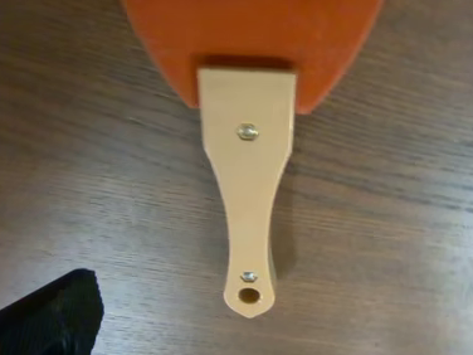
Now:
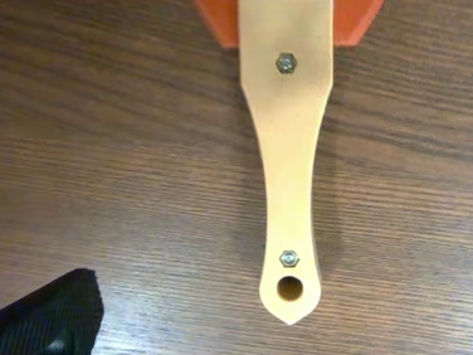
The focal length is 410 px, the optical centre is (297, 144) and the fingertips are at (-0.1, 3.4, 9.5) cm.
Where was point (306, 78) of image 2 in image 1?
[266, 145]
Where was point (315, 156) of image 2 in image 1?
[274, 202]
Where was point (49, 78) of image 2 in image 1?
[12, 110]
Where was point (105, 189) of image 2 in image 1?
[80, 205]
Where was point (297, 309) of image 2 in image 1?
[255, 308]
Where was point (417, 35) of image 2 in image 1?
[379, 96]
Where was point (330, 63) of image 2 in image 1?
[290, 133]
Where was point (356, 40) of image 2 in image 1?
[317, 107]
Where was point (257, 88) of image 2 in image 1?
[218, 151]
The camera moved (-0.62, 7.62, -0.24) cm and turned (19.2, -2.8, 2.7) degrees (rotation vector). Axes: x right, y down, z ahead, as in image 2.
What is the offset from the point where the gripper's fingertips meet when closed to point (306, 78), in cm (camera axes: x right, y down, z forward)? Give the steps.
Same point in image 1: (266, 145)
Lens distortion: small
Corrected for the turn = (266, 145) rotated by (-19.2, 2.8, -2.7) degrees = (288, 289)
Shift in y = 289 - 78 = 211 px
Pixels from centre = 289 - 144 = 145 px
Depth = (focal length × move down - pixels from centre × move ahead) / shift = (410 × 7.62 - 145 × (-0.24)) / 211 = (3124.2 - (-34.8)) / 211 = 3159 / 211 = 15.0 cm
Right of the camera = (x - centre x) × depth / focal length = (306 - 297) × 15.0 / 410 = 0.3 cm
Down from the camera = (y - centre y) × depth / focal length = (78 - 144) × 15.0 / 410 = -2.4 cm
Offset = (right, down, depth) - fingertips = (0.3, -2.4, 15.0) - (-0.1, 3.4, 9.5) = (0.4, -5.8, 5.5) cm
Between the fingers? no
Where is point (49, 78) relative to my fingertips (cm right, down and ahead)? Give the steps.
Same point in image 1: (12, 110)
Lens distortion: small
Corrected for the turn = (12, 110) rotated by (-19.2, 2.8, -2.7) degrees = (34, 262)
Shift in y = 262 - 78 = 184 px
Pixels from centre = 262 - 144 = 118 px
Depth = (focal length × move down - pixels from centre × move ahead) / shift = (410 × 7.62 - 118 × (-0.24)) / 184 = (3124.2 - (-28.32)) / 184 = 3152.52 / 184 = 17.1 cm
Right of the camera = (x - centre x) × depth / focal length = (49 - 297) × 17.1 / 410 = -10.3 cm
Down from the camera = (y - centre y) × depth / focal length = (78 - 144) × 17.1 / 410 = -2.8 cm
Offset = (right, down, depth) - fingertips = (-10.3, -2.8, 17.1) - (-0.1, 3.4, 9.5) = (-10.2, -6.2, 7.6) cm
Between the fingers? no
